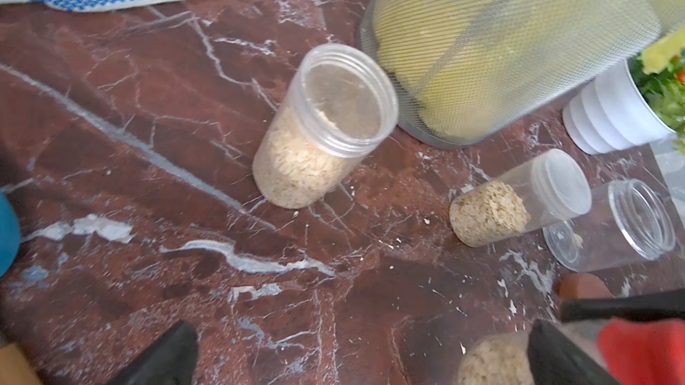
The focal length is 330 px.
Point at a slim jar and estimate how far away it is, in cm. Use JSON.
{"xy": [324, 124], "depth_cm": 17.4}
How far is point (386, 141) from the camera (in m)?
0.355
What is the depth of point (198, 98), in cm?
27.2
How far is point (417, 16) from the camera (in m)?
0.300
